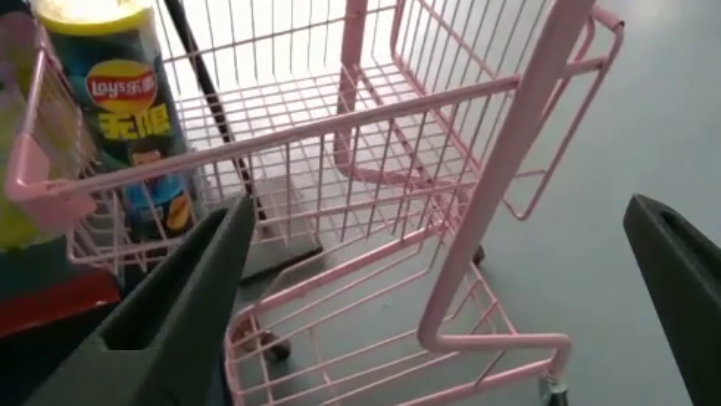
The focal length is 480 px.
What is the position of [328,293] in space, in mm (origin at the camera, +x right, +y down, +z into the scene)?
(-67, 199, 1066)

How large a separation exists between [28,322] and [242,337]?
0.418 m

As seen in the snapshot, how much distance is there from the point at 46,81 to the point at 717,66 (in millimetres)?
1897

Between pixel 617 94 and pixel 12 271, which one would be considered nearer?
pixel 12 271

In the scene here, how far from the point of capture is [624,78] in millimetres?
1569

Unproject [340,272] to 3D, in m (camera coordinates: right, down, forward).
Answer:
(-0.040, 0.149, 1.028)

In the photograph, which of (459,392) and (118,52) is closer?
(118,52)

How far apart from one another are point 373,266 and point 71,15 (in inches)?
33.53

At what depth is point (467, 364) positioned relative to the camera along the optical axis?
0.943 metres

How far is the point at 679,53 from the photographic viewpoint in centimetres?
164.7

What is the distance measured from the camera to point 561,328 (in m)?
0.997

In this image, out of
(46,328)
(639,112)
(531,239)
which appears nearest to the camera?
(46,328)

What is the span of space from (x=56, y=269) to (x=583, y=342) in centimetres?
92.3

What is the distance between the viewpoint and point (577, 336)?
97.9 centimetres

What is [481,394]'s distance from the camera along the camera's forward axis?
0.918 m

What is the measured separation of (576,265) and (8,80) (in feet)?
3.493

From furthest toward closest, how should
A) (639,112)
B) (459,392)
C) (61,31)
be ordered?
1. (639,112)
2. (459,392)
3. (61,31)

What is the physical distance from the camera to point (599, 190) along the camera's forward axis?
1.252m

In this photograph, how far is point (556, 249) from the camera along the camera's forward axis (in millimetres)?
1137

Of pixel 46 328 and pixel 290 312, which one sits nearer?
pixel 46 328

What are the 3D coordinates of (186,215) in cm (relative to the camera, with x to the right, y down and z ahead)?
(-16.0, 1.3, 46.5)

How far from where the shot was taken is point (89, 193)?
36.8 centimetres

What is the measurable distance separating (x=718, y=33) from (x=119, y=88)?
2.078 metres
